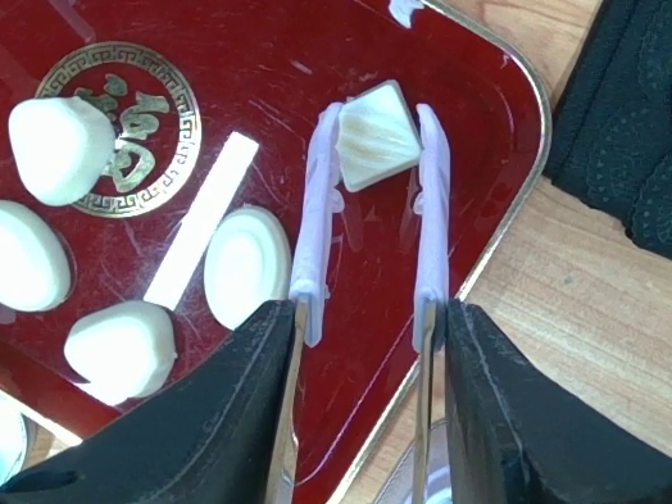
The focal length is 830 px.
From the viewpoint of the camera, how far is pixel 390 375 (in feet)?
0.85

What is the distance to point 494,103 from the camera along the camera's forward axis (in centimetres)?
25.2

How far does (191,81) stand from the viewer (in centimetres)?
26.0

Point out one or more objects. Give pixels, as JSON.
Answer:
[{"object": "square chocolate", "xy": [378, 136]}]

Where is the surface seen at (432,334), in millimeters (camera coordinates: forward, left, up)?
(140, -17, -14)

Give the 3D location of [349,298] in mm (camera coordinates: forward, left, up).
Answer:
(260, -5, -14)

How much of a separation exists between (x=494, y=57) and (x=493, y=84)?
12 mm

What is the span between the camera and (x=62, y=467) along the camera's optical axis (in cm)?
7.9

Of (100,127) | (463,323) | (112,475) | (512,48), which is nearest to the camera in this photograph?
(112,475)

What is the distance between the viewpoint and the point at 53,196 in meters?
0.26

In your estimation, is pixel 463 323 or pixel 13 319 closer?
pixel 463 323

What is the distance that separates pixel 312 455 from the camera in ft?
0.86

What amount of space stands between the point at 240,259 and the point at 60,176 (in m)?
0.06

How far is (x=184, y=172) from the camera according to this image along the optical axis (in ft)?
0.86

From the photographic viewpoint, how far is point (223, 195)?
26.1cm

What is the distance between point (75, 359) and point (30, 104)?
0.255 ft

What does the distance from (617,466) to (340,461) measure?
18.6 centimetres
